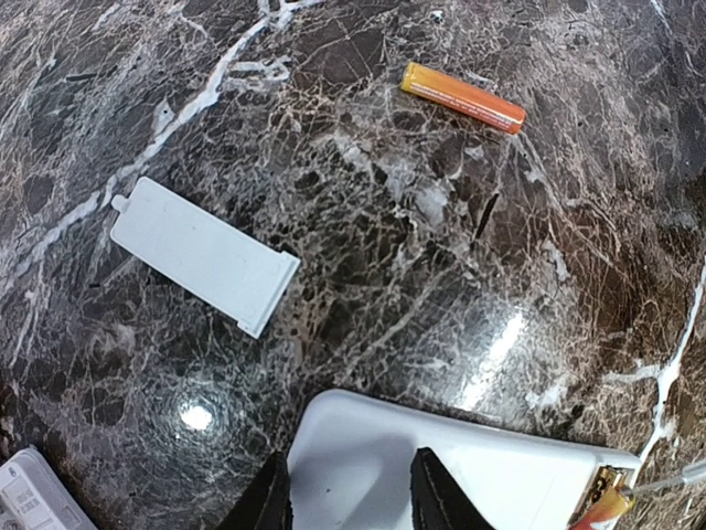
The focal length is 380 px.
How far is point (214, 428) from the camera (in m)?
0.109
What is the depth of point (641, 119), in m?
0.123
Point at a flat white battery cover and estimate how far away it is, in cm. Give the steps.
Pixel: (204, 254)
Edges: (182, 287), (220, 219)
Apparent size = sqrt((220 - 182)^2 + (287 - 219)^2) = 78 px
Real size ≈ 2.4 cm
Depth = focal length * real size / apparent size = 380 * 2.4 / 78 = 11.7 cm
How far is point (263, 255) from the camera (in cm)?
11.2
